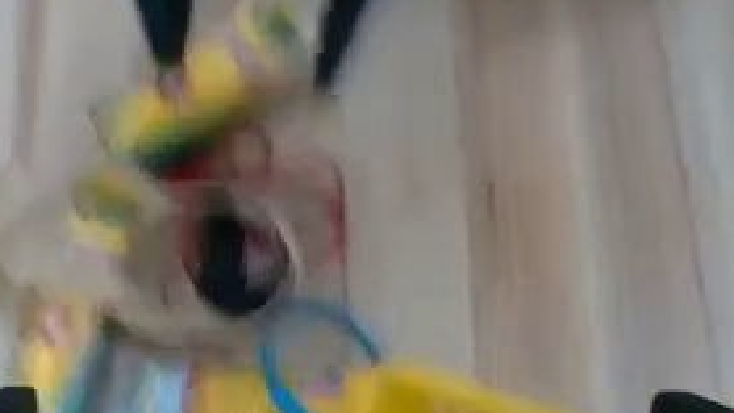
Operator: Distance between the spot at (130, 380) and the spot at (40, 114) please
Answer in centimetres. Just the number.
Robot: 13.5
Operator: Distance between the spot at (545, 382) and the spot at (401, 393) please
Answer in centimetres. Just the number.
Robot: 6.8
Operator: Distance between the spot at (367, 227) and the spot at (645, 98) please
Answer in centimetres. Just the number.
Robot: 11.2
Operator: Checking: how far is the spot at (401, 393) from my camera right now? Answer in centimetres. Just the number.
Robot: 25.0
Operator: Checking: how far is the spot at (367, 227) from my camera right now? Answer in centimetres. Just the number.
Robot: 32.3
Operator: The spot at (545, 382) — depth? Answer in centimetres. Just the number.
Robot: 29.5
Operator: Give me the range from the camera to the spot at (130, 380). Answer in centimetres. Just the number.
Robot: 28.9
